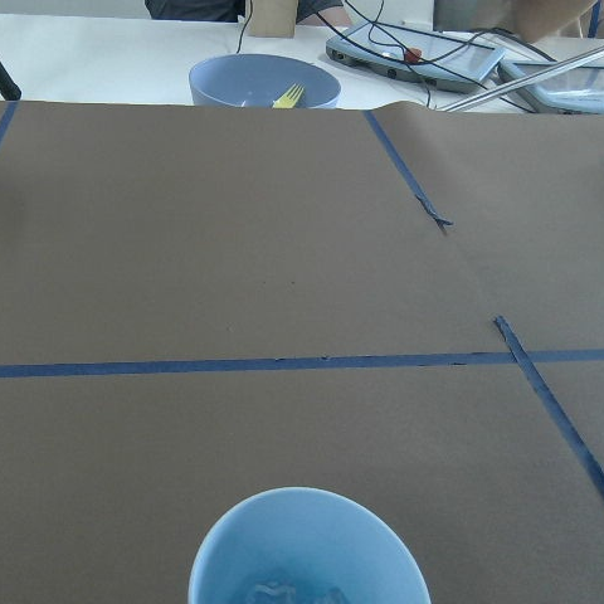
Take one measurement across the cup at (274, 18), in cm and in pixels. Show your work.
Real size ≈ 9.7 cm
Opposite edges: (247, 18), (296, 18)
Apparent size = 296 - 247 = 49 px
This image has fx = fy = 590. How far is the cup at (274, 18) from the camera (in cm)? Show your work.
Distance = focal length · real size / apparent size = 590 · 9.7 / 49 = 116.8 cm
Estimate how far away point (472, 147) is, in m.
0.633
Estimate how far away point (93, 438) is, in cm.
32.5
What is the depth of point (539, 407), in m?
0.364
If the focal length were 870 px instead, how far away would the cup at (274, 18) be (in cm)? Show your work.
Distance = focal length · real size / apparent size = 870 · 9.7 / 49 = 172.2 cm
